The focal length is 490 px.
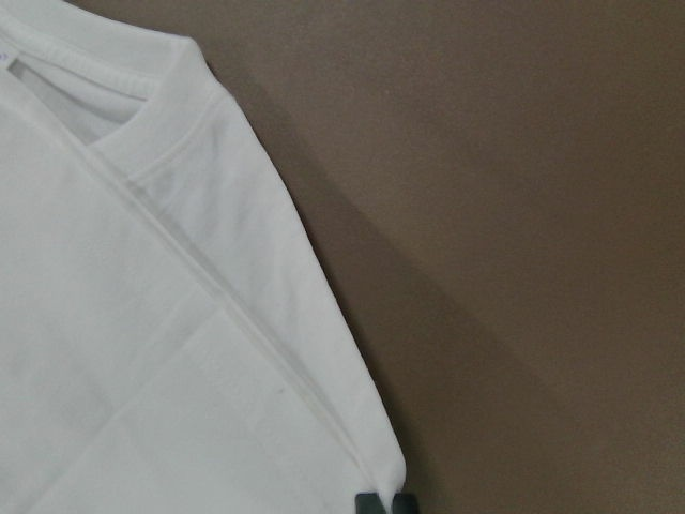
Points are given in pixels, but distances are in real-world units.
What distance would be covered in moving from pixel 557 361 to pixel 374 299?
0.070 meters

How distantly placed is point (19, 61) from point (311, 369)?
0.192 meters

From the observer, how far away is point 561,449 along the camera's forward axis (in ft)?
0.584

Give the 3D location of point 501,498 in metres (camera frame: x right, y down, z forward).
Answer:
(0.058, 0.089, 0.182)

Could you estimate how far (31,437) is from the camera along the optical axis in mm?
215

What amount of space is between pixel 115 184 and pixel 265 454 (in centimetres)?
12.8

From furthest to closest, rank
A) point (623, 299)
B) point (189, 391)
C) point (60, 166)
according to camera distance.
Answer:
point (60, 166) → point (189, 391) → point (623, 299)

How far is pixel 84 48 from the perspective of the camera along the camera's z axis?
214mm

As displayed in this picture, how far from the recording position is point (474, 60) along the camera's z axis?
18.4 cm

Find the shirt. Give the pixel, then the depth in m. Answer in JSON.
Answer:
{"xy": [161, 321], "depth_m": 0.204}

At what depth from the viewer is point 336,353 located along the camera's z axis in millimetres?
177

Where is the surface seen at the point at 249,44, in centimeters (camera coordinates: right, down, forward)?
(-3.8, -8.4, 19.8)

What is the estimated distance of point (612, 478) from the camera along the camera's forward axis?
17.5cm

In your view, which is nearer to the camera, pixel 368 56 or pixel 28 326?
pixel 368 56

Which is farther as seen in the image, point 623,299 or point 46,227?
point 46,227

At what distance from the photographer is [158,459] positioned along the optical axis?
0.201 metres

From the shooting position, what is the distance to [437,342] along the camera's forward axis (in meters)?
0.186

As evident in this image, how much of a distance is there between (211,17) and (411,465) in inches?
7.60
